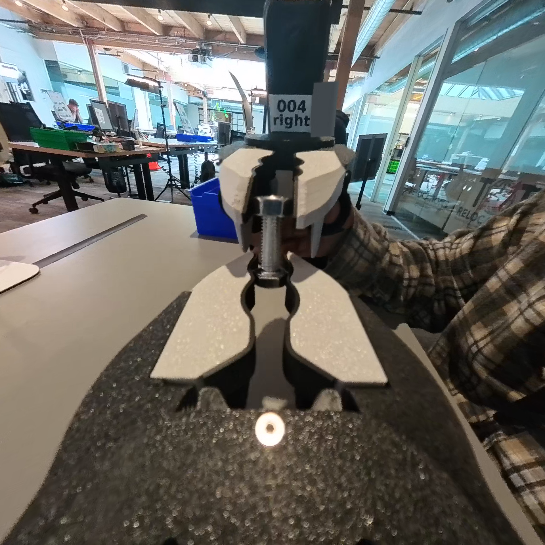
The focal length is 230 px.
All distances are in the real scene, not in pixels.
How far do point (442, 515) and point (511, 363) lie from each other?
0.282 m

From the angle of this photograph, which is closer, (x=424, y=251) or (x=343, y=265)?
(x=343, y=265)

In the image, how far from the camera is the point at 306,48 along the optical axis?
0.518 feet

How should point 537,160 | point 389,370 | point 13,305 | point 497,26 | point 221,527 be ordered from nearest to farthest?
1. point 221,527
2. point 389,370
3. point 13,305
4. point 537,160
5. point 497,26

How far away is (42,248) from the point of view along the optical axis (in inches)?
16.47

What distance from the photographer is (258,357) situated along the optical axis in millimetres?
260

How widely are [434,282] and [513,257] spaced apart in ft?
0.317

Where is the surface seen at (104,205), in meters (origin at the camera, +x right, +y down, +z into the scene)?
(-0.488, -0.194, 0.663)

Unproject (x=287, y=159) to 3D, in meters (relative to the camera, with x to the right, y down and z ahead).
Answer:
(0.012, -0.086, 0.174)

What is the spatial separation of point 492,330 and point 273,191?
27.8 centimetres

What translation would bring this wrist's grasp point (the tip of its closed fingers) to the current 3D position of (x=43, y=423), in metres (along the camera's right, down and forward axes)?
(-0.183, 0.131, 0.040)

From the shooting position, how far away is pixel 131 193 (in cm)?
340.5

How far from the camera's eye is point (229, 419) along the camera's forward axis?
51 mm

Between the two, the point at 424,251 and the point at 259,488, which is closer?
the point at 259,488

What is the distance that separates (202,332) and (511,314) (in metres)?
0.317

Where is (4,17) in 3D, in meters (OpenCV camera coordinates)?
(-5.767, -5.487, 4.914)

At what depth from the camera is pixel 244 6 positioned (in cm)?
307.3

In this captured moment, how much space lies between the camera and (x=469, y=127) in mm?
2649

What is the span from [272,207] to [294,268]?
31 mm

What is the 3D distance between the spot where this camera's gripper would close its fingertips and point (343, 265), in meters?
0.177

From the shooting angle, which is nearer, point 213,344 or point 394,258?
point 213,344

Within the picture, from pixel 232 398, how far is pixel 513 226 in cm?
37.7

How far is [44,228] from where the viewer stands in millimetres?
493

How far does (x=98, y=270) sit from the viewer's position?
0.378 meters

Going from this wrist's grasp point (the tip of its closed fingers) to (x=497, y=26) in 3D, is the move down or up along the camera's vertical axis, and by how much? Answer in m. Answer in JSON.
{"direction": "up", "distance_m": 2.496}

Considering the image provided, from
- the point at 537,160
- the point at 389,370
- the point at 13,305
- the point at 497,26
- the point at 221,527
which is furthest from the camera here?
the point at 497,26

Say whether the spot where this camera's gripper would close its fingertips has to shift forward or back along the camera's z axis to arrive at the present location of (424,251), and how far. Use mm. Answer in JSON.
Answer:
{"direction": "forward", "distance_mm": 206}
